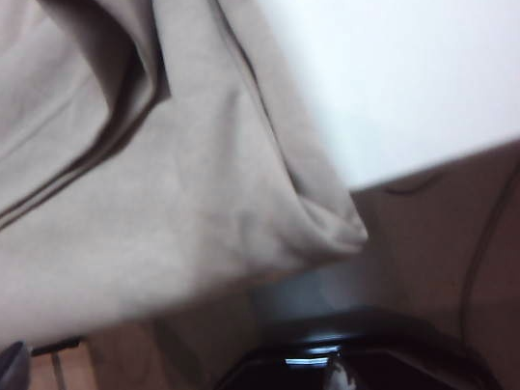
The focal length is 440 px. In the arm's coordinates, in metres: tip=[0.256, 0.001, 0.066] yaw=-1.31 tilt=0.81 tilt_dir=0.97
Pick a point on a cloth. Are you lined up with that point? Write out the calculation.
Cloth: pixel (116, 161)
Where the gripper would land, going straight down: (480, 226)
Gap right in the picture ≈ -0.056 m
Gap up in the picture ≈ 0.047 m
Picture right, in the arm's axes = (cos(yaw), sin(yaw)) = (cos(-1.31), sin(-1.31)) = (0.258, -0.966)
Picture up, in the arm's axes = (-sin(yaw), cos(yaw)) = (0.966, 0.258)
Move = gap right × picture right + gap up × picture up = -0.056 × (0.258, -0.966) + 0.047 × (0.966, 0.258) = (0.031, 0.066) m
Target = tip + move = (0.256, 0.001) + (0.031, 0.066) = (0.287, 0.067) m
Distance to move = √(0.031² + 0.066²) = 0.073 m
Lined up (within 0.02 m)? 0.073 ≥ 0.02, so no
